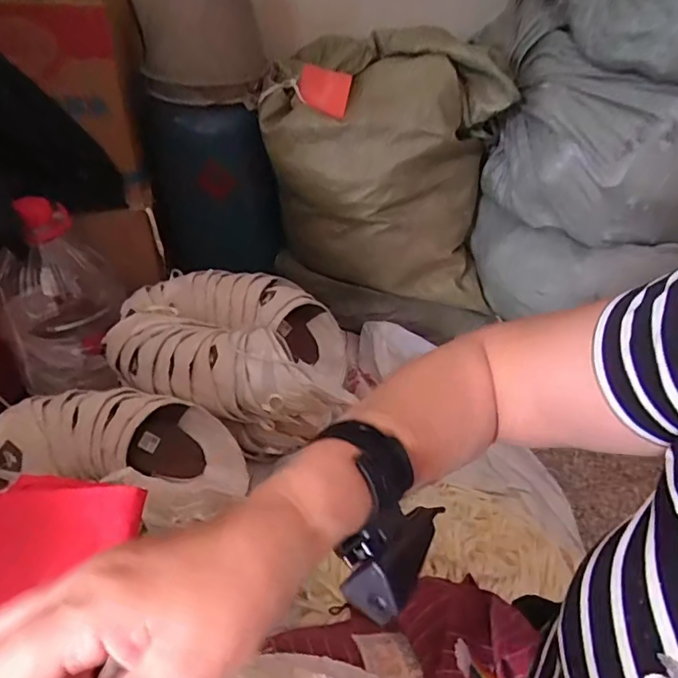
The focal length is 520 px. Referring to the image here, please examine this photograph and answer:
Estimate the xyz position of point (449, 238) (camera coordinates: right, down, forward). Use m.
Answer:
(0.277, -0.252, 1.310)

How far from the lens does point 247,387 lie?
2.741ft

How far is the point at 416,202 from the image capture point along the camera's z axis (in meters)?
1.17

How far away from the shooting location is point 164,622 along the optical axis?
0.651ft

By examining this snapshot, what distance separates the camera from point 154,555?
0.21m

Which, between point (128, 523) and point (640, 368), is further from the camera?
point (128, 523)

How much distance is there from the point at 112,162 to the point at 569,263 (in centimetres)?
99.8

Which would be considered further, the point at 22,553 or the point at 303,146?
the point at 303,146

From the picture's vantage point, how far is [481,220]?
134.3 centimetres

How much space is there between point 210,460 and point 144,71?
0.76 metres

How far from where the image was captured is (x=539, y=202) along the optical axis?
3.814 feet

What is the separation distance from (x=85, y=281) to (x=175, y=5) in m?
0.54

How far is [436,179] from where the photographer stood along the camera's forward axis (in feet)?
3.89

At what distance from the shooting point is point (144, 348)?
0.86 m

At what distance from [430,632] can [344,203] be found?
865 mm

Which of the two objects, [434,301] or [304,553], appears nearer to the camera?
[304,553]

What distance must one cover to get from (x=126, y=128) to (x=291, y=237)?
41.8 centimetres

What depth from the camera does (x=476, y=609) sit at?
0.41 metres

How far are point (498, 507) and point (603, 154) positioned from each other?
0.73 meters

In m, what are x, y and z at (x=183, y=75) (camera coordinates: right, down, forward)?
(-0.313, -0.532, 1.054)

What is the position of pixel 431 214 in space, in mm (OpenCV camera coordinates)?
(217, -291, 1228)

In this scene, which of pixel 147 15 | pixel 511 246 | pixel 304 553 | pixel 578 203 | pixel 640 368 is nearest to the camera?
pixel 304 553

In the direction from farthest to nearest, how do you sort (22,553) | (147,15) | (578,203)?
(578,203)
(147,15)
(22,553)
